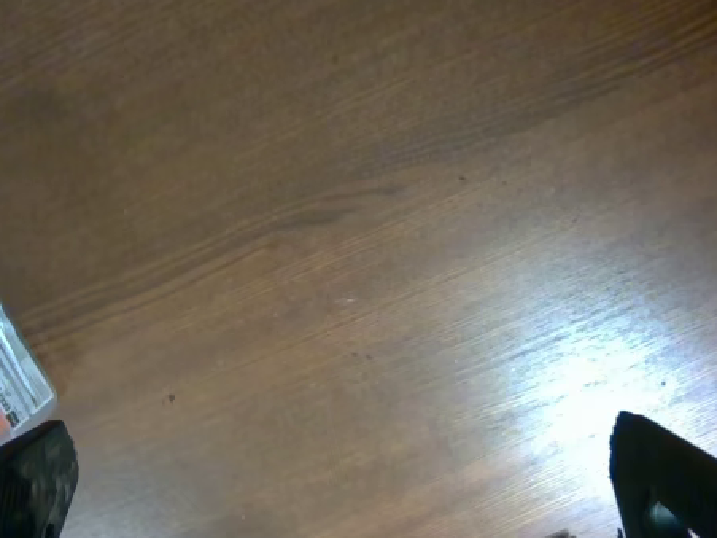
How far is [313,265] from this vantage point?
377 millimetres

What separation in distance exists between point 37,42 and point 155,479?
0.334 metres

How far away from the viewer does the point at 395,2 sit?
0.349 meters

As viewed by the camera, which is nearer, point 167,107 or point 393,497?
point 167,107

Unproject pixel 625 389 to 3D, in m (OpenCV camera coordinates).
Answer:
(0.206, 0.093, 0.414)

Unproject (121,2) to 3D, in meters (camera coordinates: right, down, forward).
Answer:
(-0.161, -0.181, 0.335)

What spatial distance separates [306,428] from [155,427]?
0.385 ft

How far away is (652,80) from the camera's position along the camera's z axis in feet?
1.219

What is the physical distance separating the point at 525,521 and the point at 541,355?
14.1cm

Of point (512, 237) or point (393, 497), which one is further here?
point (393, 497)

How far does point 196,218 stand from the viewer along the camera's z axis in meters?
0.364

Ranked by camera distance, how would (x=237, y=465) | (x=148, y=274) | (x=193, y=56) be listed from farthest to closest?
(x=237, y=465) > (x=148, y=274) > (x=193, y=56)

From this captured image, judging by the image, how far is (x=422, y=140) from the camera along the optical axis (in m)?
0.367

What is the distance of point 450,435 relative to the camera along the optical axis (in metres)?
0.411

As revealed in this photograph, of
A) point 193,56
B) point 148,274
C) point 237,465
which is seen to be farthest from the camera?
point 237,465

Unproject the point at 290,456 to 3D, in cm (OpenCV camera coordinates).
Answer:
(-5.4, 14.7, 40.4)

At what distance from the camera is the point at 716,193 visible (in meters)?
0.390

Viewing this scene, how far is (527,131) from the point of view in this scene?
0.371 meters

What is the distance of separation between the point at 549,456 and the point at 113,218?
38.0 centimetres

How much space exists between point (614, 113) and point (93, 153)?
370 mm

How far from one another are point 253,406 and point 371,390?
0.091 metres

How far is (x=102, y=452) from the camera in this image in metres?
0.392

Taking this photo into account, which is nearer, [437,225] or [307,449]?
[437,225]
